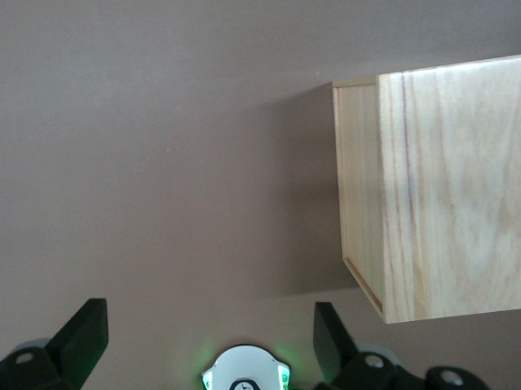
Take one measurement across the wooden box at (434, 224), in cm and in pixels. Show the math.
True size ≈ 33.6 cm
Edge pixels: (426, 69), (440, 317)
Size in pixels = √((440 - 426)² + (317 - 69)²) = 248 px
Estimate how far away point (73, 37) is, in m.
0.601
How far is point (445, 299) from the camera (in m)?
0.485
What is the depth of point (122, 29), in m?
0.597
